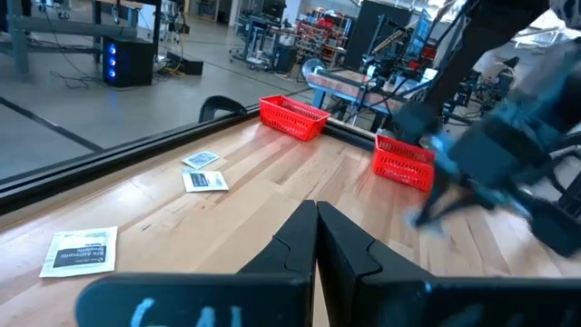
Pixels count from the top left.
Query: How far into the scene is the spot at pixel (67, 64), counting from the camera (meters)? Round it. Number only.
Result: 3.00
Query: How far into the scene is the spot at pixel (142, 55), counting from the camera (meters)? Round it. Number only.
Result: 2.88
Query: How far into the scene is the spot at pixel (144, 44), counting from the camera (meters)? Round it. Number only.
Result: 2.85
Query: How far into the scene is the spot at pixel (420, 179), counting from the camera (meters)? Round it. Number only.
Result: 0.58
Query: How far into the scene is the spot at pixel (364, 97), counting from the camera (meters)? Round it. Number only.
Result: 1.64
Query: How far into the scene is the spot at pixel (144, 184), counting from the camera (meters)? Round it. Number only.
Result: 0.37
